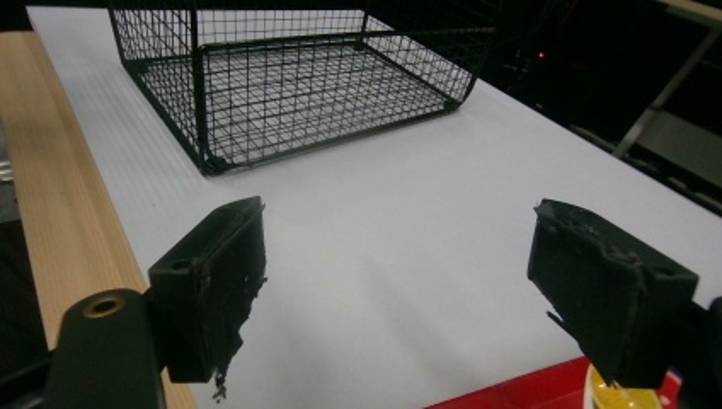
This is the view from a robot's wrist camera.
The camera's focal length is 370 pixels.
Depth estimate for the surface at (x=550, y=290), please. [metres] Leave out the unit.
0.089
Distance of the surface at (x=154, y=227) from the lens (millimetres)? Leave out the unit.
237
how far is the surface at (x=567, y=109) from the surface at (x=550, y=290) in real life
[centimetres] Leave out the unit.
196.0
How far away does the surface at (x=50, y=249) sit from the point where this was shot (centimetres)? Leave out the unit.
22.2
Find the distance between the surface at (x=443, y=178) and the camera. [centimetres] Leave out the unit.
34.3
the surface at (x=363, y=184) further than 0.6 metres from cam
No.
